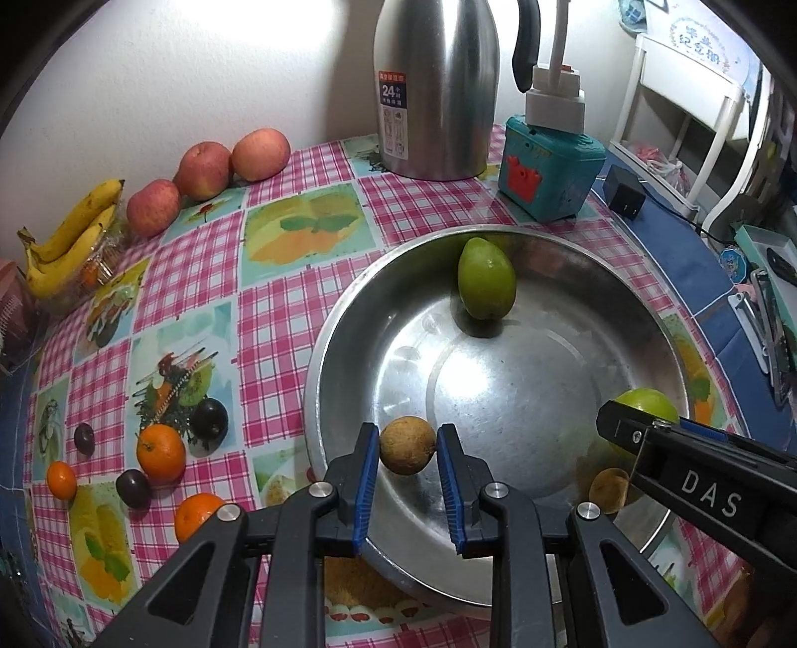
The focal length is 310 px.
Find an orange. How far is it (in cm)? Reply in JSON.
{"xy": [159, 448], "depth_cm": 13.2}
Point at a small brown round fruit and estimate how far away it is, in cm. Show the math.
Pixel: (408, 439)
Opposite edges: (407, 416), (407, 475)
Size in the image = 475 - 416 = 59 px
Actual size ~ 2.5 cm
Depth = focal length * actual size / size in the image = 310 * 2.5 / 59 = 13.1 cm
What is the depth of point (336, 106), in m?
0.306
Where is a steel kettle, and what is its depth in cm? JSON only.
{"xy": [436, 88], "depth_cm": 19.8}
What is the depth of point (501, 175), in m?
0.254
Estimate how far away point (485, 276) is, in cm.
17.4
